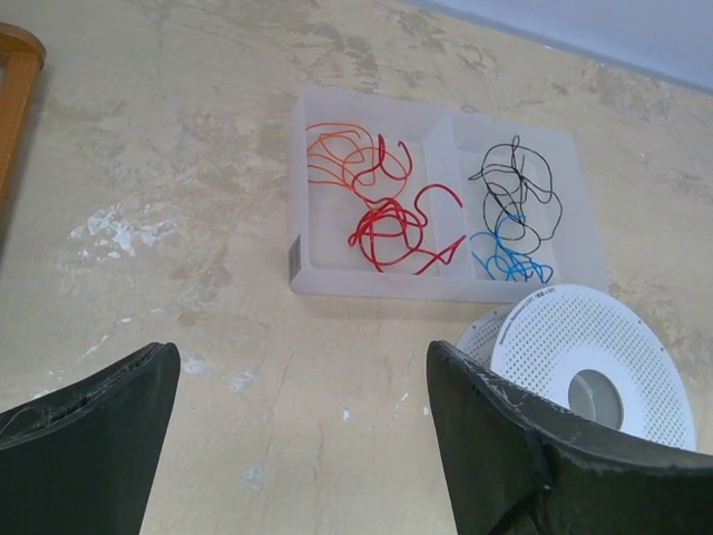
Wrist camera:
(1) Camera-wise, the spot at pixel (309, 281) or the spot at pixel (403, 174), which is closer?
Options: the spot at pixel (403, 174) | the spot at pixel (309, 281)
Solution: the spot at pixel (309, 281)
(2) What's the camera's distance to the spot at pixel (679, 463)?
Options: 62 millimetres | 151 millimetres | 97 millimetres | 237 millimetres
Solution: 62 millimetres
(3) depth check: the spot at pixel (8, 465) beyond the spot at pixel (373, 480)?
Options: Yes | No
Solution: No
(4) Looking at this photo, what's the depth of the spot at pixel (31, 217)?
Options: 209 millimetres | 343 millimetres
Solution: 343 millimetres
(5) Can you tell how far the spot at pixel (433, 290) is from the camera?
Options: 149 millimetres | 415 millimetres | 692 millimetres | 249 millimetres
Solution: 415 millimetres
